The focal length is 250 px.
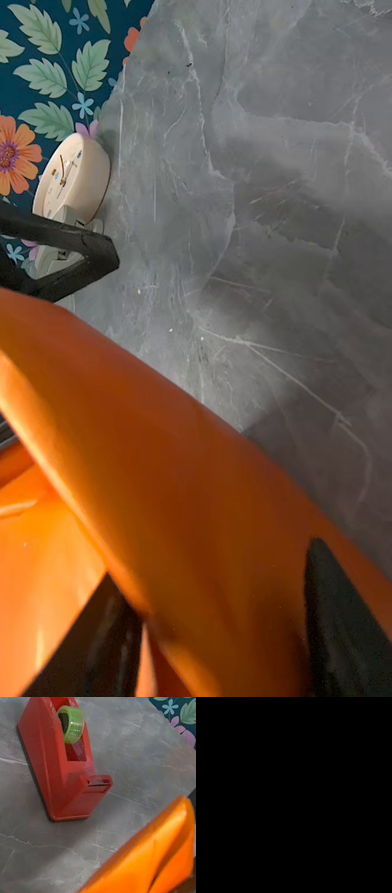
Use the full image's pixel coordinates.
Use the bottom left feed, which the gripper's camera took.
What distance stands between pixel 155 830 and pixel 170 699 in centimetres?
63.6

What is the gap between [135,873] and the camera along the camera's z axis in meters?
0.118

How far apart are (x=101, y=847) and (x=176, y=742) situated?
375mm

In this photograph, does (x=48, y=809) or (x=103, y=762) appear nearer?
(x=48, y=809)

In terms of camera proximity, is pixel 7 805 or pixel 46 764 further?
pixel 46 764

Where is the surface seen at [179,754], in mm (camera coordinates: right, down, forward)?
(151, -74, 600)

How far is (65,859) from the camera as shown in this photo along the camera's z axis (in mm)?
287

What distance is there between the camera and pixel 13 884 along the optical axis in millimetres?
232

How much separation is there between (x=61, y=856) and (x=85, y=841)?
4.3cm

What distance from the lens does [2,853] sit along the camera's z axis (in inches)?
9.52

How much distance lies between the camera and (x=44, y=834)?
11.27 inches

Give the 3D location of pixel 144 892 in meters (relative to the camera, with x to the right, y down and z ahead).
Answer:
(0.020, 0.043, 0.127)

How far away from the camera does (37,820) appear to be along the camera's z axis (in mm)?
291

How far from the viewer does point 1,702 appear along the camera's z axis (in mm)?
374

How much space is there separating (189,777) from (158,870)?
0.463m

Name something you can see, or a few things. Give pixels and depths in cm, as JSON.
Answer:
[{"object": "red tape dispenser", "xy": [67, 756], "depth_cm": 31.2}]

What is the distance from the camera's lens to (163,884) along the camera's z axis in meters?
0.134

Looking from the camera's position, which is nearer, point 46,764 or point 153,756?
point 46,764
